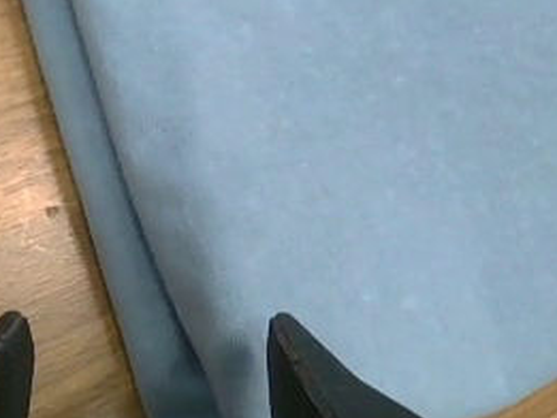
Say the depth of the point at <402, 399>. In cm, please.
18.7 cm
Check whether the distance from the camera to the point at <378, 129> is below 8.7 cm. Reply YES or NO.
NO
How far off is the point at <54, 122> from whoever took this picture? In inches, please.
6.8 in
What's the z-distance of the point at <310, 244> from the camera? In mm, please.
181 mm
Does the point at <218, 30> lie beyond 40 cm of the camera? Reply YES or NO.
NO
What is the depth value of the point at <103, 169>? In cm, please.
16.9 cm
